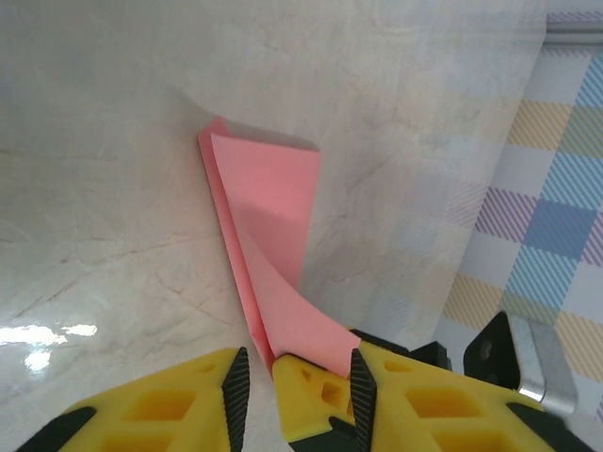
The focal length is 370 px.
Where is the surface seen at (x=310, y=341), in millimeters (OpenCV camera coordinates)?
(7, 57, 186)

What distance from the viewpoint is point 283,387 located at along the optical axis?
7.21 inches

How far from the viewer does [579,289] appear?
1.947 ft

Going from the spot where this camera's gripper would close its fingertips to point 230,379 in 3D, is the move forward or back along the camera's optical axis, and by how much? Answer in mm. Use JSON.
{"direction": "back", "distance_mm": 20}

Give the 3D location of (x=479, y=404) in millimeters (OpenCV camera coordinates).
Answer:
(31, 30, 62)

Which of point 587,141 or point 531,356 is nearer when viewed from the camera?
point 531,356

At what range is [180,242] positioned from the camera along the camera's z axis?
0.479 feet

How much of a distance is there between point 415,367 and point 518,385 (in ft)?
0.32

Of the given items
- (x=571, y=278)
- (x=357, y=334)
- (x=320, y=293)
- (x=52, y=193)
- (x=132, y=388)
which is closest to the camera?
(x=132, y=388)

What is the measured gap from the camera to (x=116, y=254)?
125 mm

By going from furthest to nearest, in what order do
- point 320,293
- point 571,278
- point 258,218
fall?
point 571,278 > point 320,293 > point 258,218

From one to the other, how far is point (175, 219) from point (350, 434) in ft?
0.39

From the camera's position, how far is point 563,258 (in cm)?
61.0

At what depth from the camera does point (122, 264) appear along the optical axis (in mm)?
128

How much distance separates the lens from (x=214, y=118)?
0.14 metres

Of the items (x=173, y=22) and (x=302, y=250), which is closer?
(x=173, y=22)

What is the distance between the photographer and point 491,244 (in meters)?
0.67

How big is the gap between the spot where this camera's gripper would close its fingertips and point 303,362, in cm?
9.9

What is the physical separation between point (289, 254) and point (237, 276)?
4.2 centimetres

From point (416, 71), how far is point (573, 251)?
523mm

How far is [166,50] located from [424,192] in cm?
30.5

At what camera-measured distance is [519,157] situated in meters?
0.66

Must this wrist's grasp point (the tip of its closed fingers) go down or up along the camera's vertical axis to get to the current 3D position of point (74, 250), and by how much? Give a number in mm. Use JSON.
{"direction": "up", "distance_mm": 28}

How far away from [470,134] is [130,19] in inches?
16.76

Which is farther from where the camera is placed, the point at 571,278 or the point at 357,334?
the point at 571,278

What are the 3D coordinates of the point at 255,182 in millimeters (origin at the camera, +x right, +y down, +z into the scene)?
(-18, -21, 169)

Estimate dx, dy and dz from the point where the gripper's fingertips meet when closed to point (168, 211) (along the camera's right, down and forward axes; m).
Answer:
(-0.048, -0.041, 0.044)
